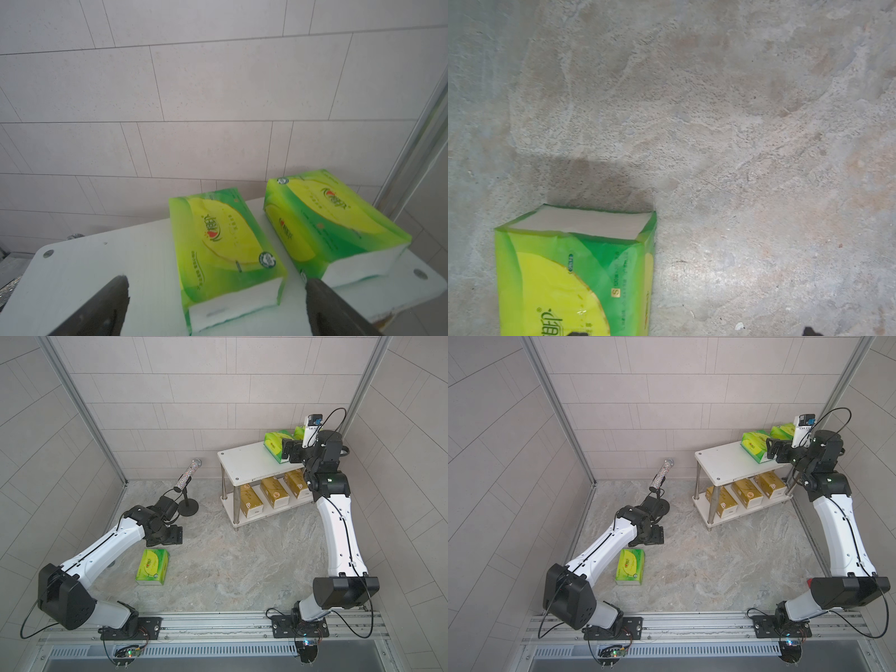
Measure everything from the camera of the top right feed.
I need to know if point (x=732, y=32) is closer than 50 centimeters to the camera.
=> yes
Please tell me the depth of the floor at pixel (x=819, y=150) as seen from the camera. (Unit: cm) Tell me briefly.
=> The camera is 20.7 centimeters from the floor at pixel (x=819, y=150).
Has point (x=563, y=261) got more than 13 centimeters of space between it and the camera?
=> yes
What's the straight distance from point (x=667, y=296) over to the floor at pixel (x=819, y=150)? (Unit: cm) Tell me briefly.
=> My estimate is 17.8 centimeters.
Check whether the distance from the camera to point (x=818, y=129) exceeds 40 centimeters.
=> no
Give the depth of point (x=806, y=108) relative to the camera. (Unit: cm) Tell me briefly.
=> Approximately 20.5 centimeters.
